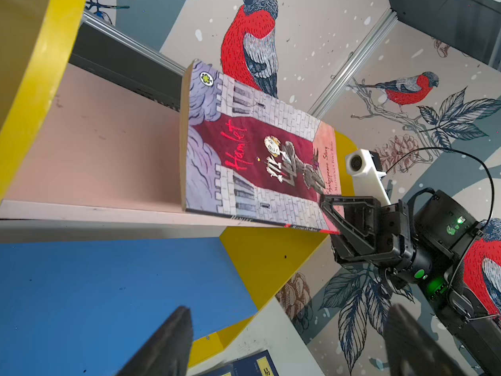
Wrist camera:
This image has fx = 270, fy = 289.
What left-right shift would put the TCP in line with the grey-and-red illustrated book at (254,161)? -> Left 1.1 in.
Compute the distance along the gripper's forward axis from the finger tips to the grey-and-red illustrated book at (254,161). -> 6.3 in.
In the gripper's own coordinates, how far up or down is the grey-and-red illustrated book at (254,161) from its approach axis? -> Down 0.8 in.
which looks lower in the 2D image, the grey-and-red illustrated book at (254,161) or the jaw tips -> The jaw tips.
